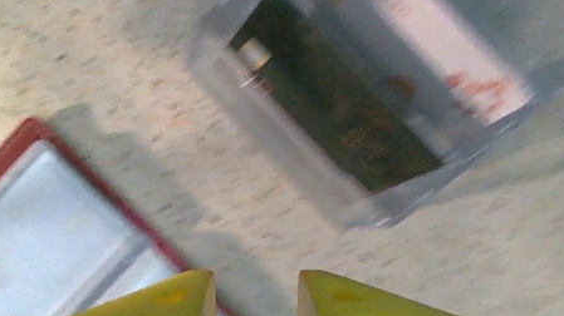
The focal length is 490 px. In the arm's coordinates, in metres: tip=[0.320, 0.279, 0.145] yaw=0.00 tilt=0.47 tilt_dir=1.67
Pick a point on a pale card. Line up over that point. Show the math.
Pale card: pixel (430, 39)
Going straight down, the gripper lands at: (269, 190)
Offset right in the picture ≈ 0.058 m
Offset up in the picture ≈ 0.060 m
Picture right, in the arm's axes = (cos(yaw), sin(yaw)) = (cos(0.00), sin(0.00)) = (1.000, 0.000)
Picture up, in the arm's axes = (-sin(yaw), cos(yaw)) = (0.000, 1.000)
Move = offset right × picture right + offset up × picture up = 0.058 × (1.000, 0.000) + 0.060 × (0.000, 1.000) = (0.058, 0.060) m
Target = tip + move = (0.320, 0.279) + (0.058, 0.060) = (0.378, 0.339) m
Length of the move = √(0.058² + 0.060²) = 0.083 m
Lined up before moving (within 0.02 m)? 0.083 ≥ 0.02, so no
